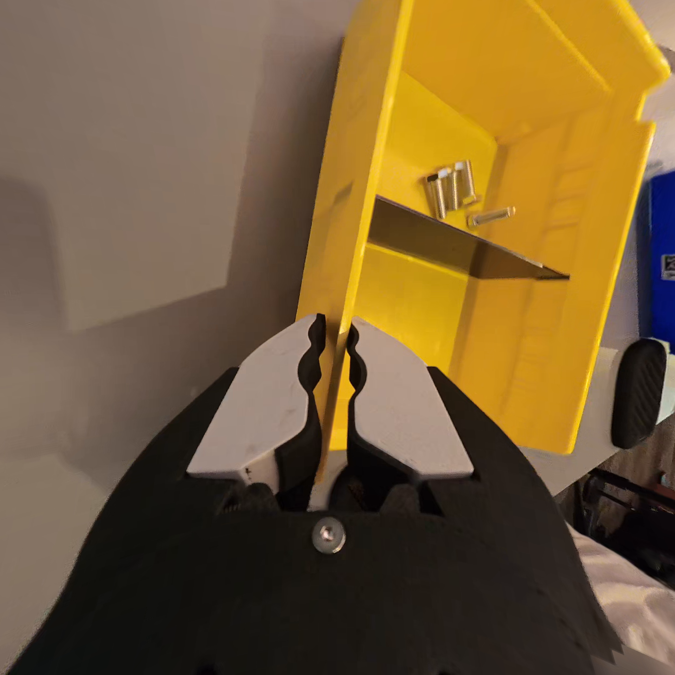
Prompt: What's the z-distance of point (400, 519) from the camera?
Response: 2.1 in

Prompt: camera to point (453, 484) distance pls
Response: 2.4 in

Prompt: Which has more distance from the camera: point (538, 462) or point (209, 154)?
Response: point (538, 462)

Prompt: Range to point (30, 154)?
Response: 5.5 in

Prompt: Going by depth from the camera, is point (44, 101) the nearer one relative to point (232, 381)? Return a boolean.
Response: false

